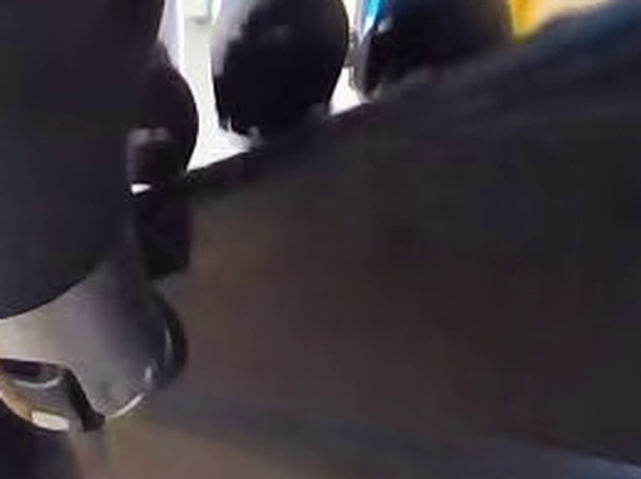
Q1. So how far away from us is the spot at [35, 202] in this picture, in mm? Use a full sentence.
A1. The spot at [35, 202] lies at roughly 68 millimeters from the camera.

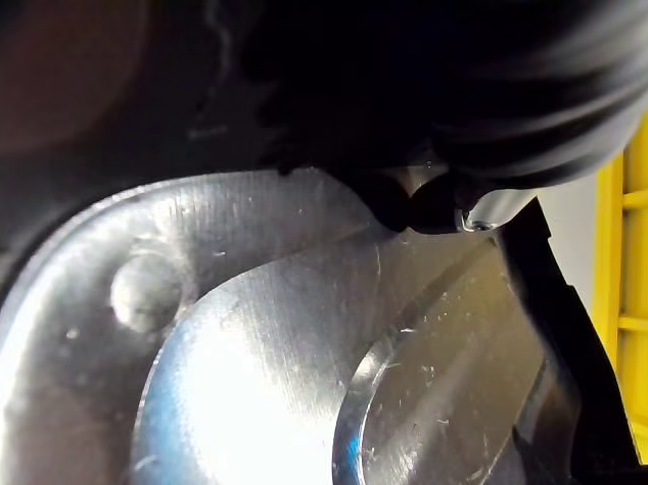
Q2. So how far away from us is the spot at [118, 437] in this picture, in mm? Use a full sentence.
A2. The spot at [118, 437] lies at roughly 89 millimeters from the camera.

